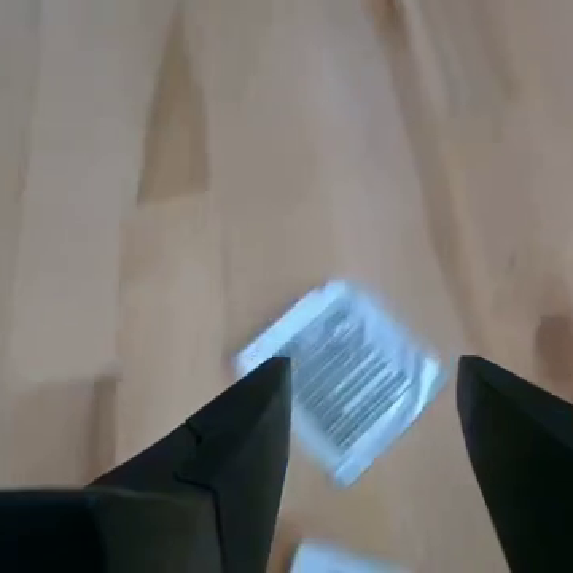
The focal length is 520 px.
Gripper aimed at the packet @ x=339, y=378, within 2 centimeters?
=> Nope
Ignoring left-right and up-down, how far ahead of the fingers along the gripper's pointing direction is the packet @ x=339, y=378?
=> It's 0.06 meters.
